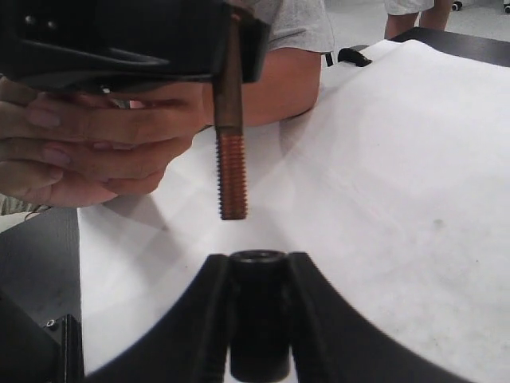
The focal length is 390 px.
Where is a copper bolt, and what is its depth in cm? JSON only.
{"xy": [227, 84], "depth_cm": 11.9}
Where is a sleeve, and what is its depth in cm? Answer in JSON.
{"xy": [301, 25], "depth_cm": 50.3}
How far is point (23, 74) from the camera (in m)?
0.13
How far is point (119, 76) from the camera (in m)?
0.13
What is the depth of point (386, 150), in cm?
45.8
